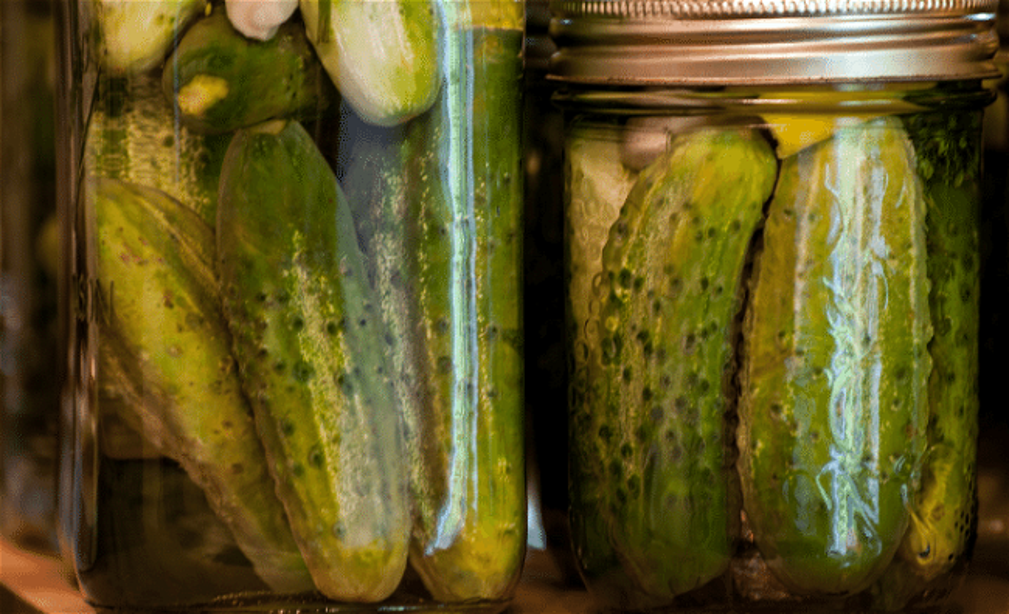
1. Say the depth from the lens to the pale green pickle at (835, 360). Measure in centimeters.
roughly 35.4 cm
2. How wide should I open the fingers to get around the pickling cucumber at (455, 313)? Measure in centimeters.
roughly 2.7 cm
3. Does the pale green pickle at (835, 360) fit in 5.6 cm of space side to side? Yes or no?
yes
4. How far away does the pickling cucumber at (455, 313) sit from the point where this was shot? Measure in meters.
roughly 0.355 m
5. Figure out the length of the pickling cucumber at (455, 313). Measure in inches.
roughly 4.4 in
